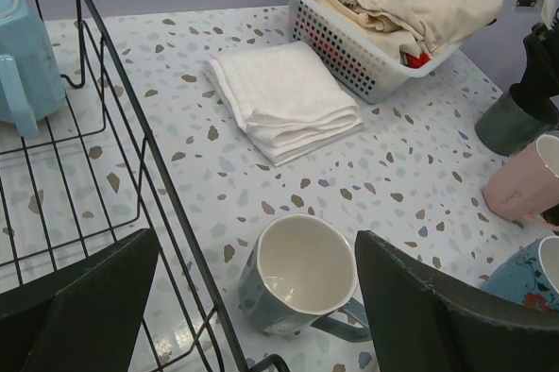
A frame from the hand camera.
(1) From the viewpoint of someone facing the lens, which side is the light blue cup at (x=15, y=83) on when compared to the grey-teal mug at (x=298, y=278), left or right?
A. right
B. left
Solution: A
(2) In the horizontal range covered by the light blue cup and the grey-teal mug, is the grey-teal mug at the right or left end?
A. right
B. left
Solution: A
